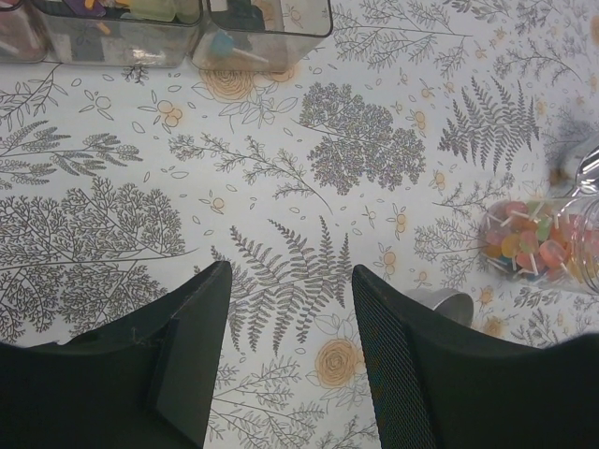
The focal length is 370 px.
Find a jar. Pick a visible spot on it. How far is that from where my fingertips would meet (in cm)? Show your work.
Where the fingertips would meet: pixel (288, 272), depth ~ 14.9 cm
Jar: pixel (541, 242), depth ~ 33.0 cm
Ahead = object depth - fingertip depth = 33.0 - 14.9 = 18.1 cm
Right of the fingertips ~ 22.8 cm
Down from the fingertips ~ -0.4 cm
Straight-line distance = sqrt(ahead**2 + right**2 + down**2) = sqrt(18.1**2 + 22.8**2 + (-0.4)**2) = 29.1 cm
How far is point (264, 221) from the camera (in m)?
0.271
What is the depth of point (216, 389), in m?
0.256
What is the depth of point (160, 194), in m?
0.240
